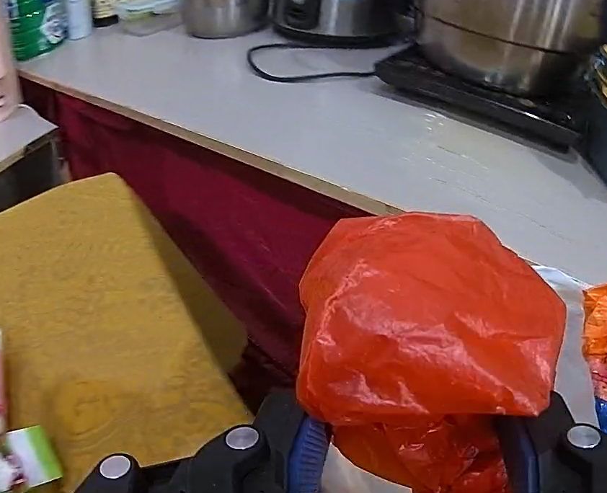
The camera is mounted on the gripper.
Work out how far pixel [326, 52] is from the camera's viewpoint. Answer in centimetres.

67.9 centimetres.

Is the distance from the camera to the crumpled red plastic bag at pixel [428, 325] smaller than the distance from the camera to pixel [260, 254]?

Yes.

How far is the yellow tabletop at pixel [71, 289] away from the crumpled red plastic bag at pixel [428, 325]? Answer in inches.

14.1 inches.

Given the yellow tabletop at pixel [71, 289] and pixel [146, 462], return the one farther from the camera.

The yellow tabletop at pixel [71, 289].

